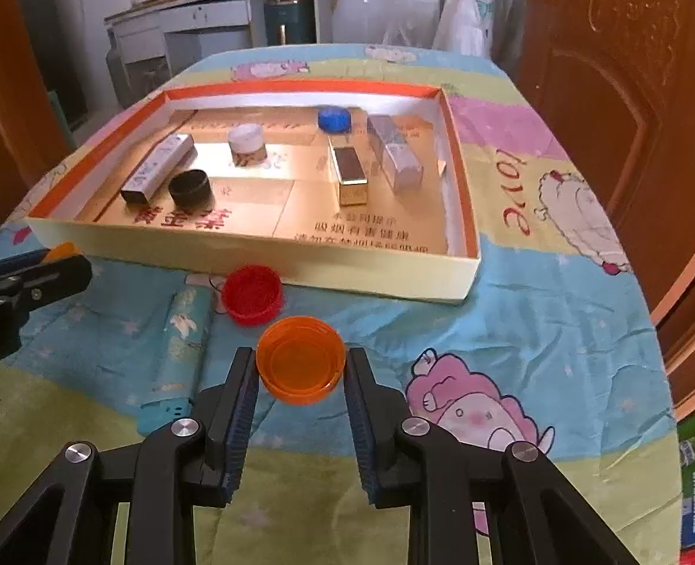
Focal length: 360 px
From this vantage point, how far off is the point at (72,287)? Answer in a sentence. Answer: The camera is 134 mm from the point at (72,287).
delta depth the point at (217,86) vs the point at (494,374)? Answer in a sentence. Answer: The point at (217,86) is 164 mm farther back.
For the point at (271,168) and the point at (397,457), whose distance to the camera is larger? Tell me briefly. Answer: the point at (271,168)
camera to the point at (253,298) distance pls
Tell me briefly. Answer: Roughly 171 mm from the viewpoint.
